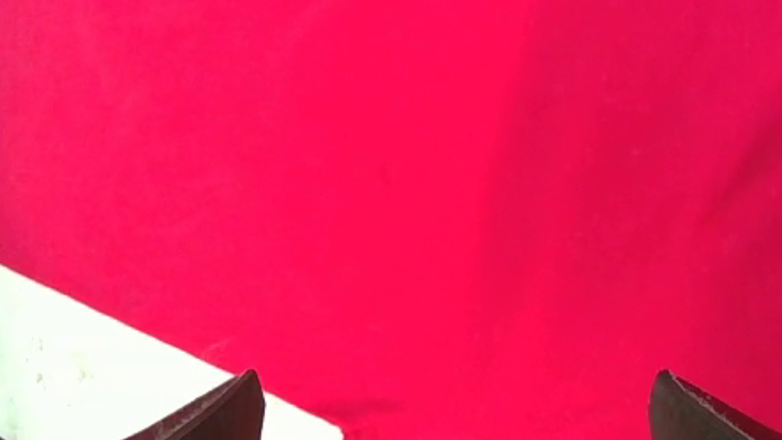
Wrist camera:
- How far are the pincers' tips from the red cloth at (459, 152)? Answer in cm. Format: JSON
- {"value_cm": 19.7}
